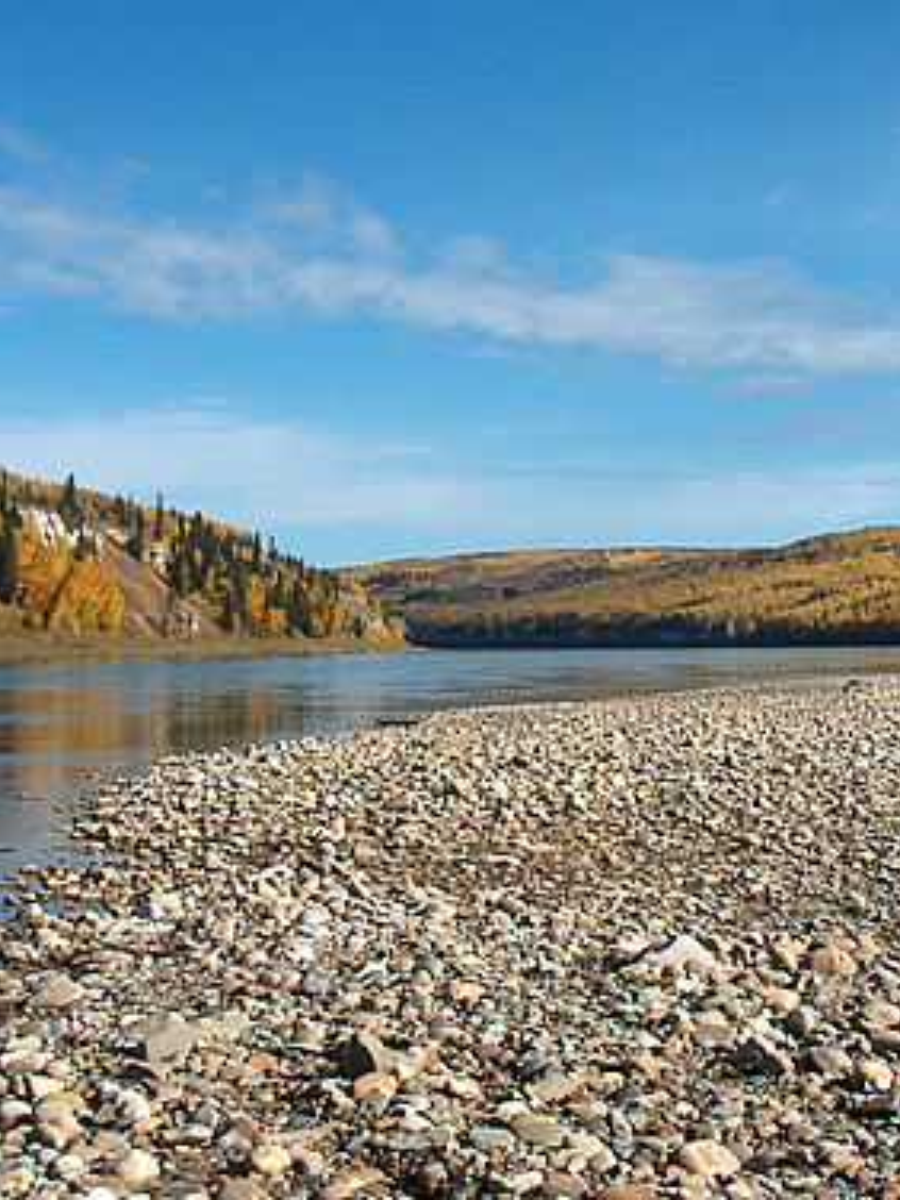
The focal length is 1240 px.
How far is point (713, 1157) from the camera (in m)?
6.711
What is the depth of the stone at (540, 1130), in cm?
717.6
